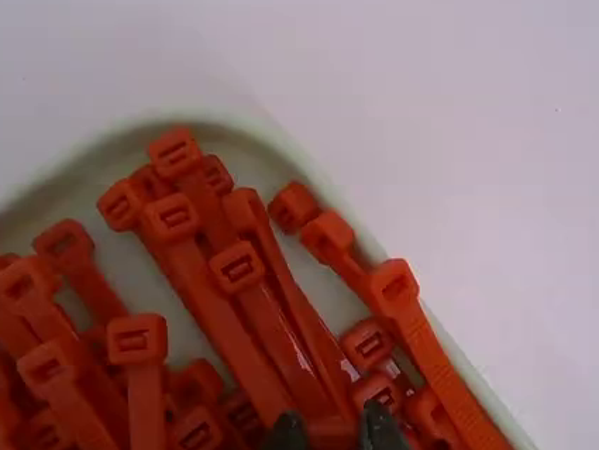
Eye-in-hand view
Looking at this photo, would you say the spot at (409, 113) is nearer to the camera than the spot at (157, 423)?
Answer: No
Looking at this photo, would you say the spot at (544, 28) is nearer to the camera than the pale tray at (51, 193)?
Answer: No
Looking at this photo, would you say the spot at (579, 185) is nearer to the camera than the spot at (176, 399)?
Answer: No
Looking at this photo, would you say the spot at (71, 404) is nearer to the camera than the spot at (196, 41)?
Answer: Yes
How far is it from the pale tray at (51, 193) over to the spot at (71, 404)?
Answer: Roughly 42 mm
Estimate the true distance between the spot at (176, 399) and the spot at (196, 41).
Answer: Roughly 80 mm
